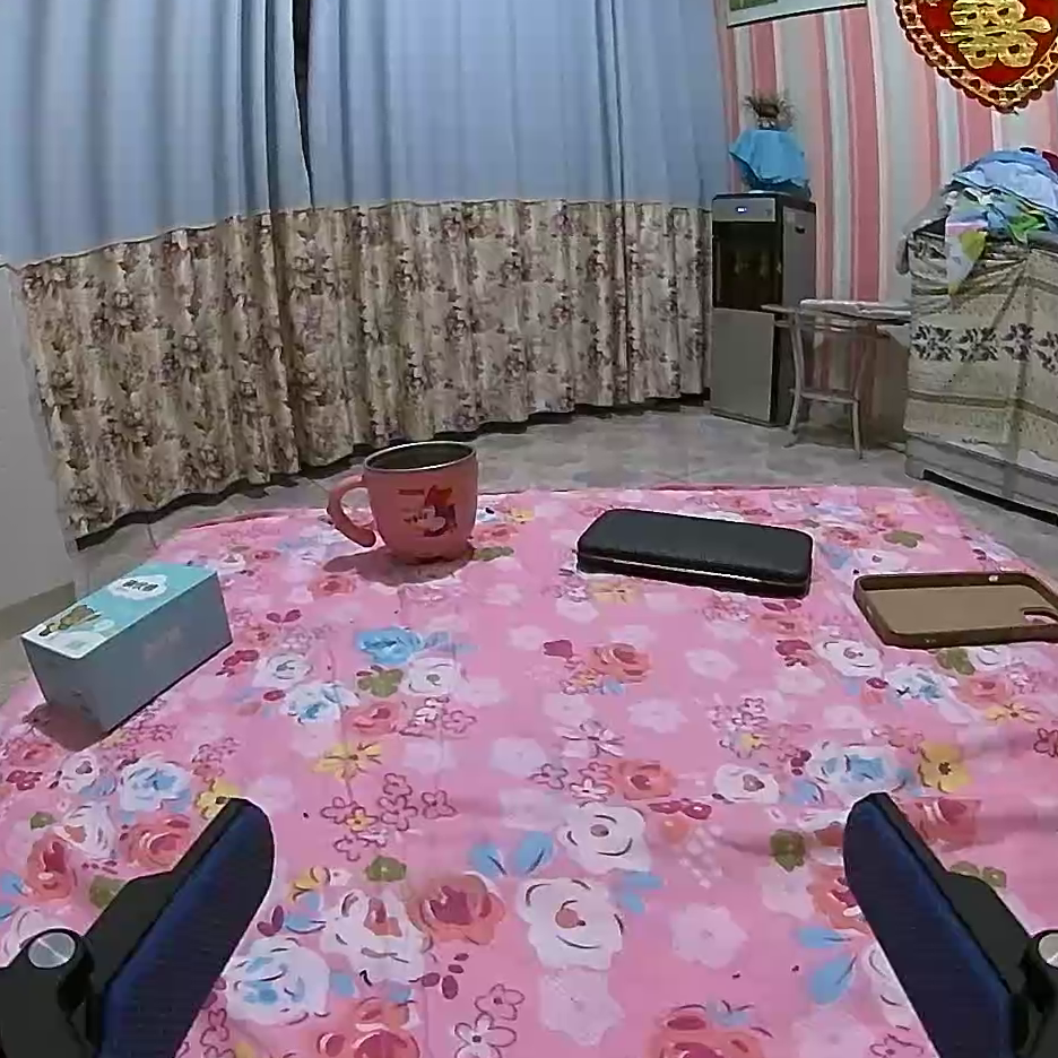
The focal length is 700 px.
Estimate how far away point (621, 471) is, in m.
2.256
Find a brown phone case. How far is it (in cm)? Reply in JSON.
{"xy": [927, 612], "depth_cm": 38.9}
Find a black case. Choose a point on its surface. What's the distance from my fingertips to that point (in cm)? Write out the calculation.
Where the fingertips would meet: at (552, 792), depth ≈ 13.1 cm
Black case: at (625, 540), depth ≈ 46.7 cm
Ahead = object depth - fingertip depth = 46.7 - 13.1 = 33.6 cm
Right of the fingertips ≈ 4.8 cm
Down from the fingertips ≈ -8.1 cm
Distance = √(ahead² + right² + down²) = √(33.6² + 4.8² + (-8.1)²) = 34.9 cm
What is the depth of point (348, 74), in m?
1.830
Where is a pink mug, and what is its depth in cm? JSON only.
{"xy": [418, 484], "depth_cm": 44.6}
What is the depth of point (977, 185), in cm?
165.2
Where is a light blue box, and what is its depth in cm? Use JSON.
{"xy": [148, 627], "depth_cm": 32.9}
